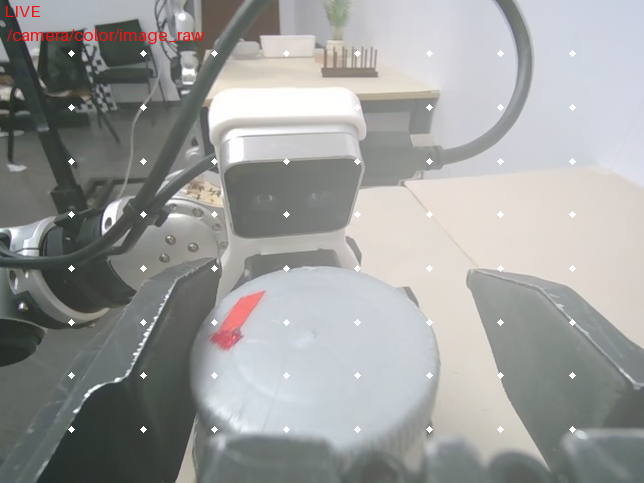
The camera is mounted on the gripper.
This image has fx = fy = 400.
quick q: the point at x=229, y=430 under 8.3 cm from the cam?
yes
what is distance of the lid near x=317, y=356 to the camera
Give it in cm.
7.3 cm
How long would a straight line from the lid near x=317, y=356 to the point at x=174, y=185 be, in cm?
10.0 cm
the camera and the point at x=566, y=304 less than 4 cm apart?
no
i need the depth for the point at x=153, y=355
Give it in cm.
6.0 cm
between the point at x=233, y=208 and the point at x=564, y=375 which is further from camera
the point at x=233, y=208
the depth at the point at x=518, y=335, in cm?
7.9 cm
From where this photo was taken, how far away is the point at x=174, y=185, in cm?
14.7 cm
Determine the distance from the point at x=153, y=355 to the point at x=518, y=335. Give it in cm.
6.8 cm
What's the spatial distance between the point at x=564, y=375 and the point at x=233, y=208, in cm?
9.5 cm
